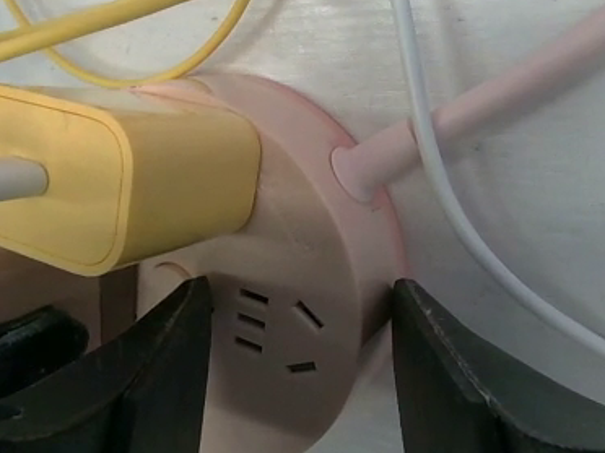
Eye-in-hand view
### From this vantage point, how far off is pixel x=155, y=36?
approximately 169 millimetres

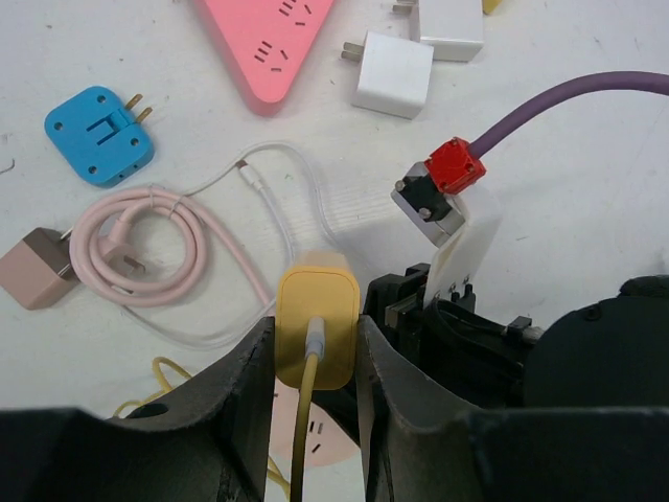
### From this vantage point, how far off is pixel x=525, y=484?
approximately 31 millimetres

